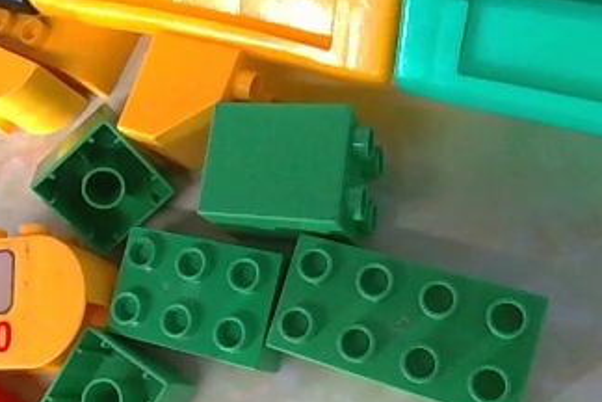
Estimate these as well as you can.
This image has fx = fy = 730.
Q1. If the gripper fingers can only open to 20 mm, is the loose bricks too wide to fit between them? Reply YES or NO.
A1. YES.

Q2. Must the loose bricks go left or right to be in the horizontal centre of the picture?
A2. right

